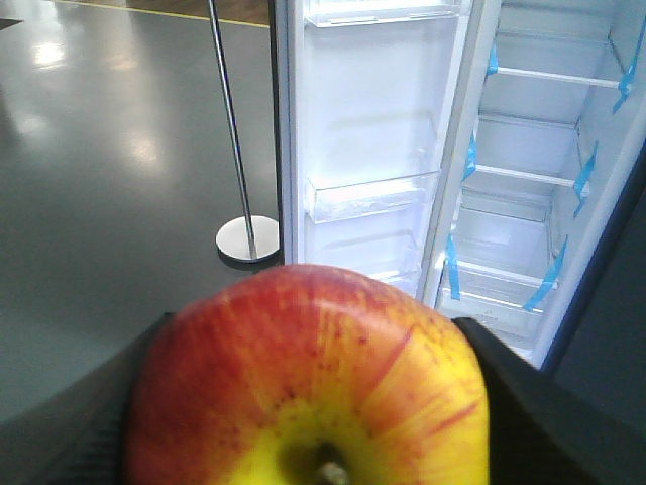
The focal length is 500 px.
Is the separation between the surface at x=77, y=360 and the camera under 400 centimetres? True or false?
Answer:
True
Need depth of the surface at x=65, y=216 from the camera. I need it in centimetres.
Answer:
The surface at x=65, y=216 lies at roughly 215.1 centimetres from the camera.
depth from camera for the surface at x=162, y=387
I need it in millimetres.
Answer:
The surface at x=162, y=387 is at a depth of 88 millimetres.
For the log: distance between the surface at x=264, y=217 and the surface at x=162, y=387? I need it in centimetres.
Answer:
The direct distance between the surface at x=264, y=217 and the surface at x=162, y=387 works out to 202.7 centimetres.
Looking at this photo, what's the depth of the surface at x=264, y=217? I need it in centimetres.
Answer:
The estimated depth of the surface at x=264, y=217 from the camera is 210.2 centimetres.
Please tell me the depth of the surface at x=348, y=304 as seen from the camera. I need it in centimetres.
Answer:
The surface at x=348, y=304 lies at roughly 8.9 centimetres from the camera.
